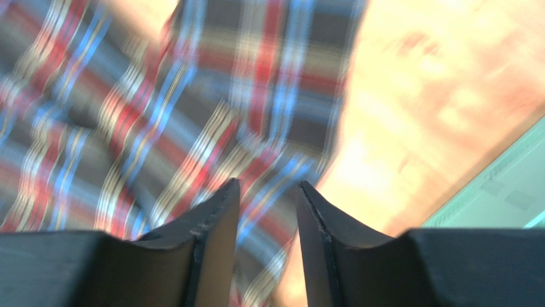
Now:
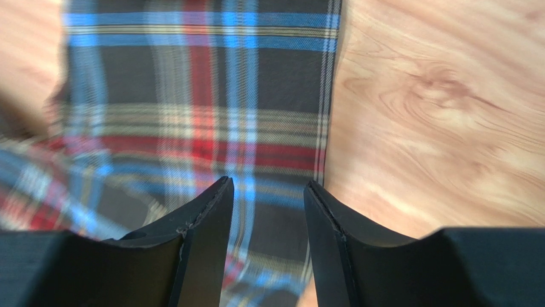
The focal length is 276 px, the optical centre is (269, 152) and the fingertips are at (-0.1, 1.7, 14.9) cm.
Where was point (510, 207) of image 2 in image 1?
[458, 130]
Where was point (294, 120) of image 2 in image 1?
[327, 57]
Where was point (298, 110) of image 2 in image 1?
[331, 49]
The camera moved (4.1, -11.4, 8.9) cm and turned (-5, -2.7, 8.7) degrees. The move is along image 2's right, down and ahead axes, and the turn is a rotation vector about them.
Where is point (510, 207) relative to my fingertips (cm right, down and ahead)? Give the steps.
In image 1: (458, 130)
Lens distortion: small
Without the rotation = (458, 130) rotated by (5, 2.7, -8.7) degrees = (473, 73)
Shift in y = 73 − 207 = -134 px
Pixels from centre = 73 − 152 = -79 px
Depth = (focal length × move down − pixels from centre × move ahead) ÷ shift = (276 × (-11.4) − (-79) × 8.9) ÷ (-134) = (-3146.4 − (-703.1)) ÷ (-134) = -2443.3 ÷ (-134) = 18.2 cm
Right of the camera ≈ 16.1 cm
Down from the camera ≈ 3.7 cm
Offset = (right, down, depth) − fingertips = (16.1, 3.7, 18.2) − (-0.1, 1.7, 14.9) = (16.2, 2.0, 3.3) cm
Between the fingers? no
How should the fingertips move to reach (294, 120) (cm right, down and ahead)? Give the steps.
In image 1: (327, 57)
Lens distortion: small
Without the rotation = (327, 57) rotated by (5, 2.7, -8.7) degrees = (325, 19)
Shift in y = 19 − 120 = -101 px
Pixels from centre = 19 − 152 = -133 px
Depth = (focal length × move down − pixels from centre × move ahead) ÷ shift = (276 × (-11.4) − (-133) × 8.9) ÷ (-101) = (-3146.4 − (-1183.7)) ÷ (-101) = -1962.7 ÷ (-101) = 19.4 cm
Right of the camera = (x − centre x) × depth ÷ focal length = (294 − 269) × 19.4 ÷ 276 = 1.8 cm
Down from the camera = (y − centre y) × depth ÷ focal length = (120 − 152) × 19.4 ÷ 276 = -2.2 cm
Offset = (right, down, depth) − fingertips = (1.8, -2.2, 19.4) − (-0.1, 1.7, 14.9) = (1.9, -3.9, 4.5) cm
Between the fingers? no
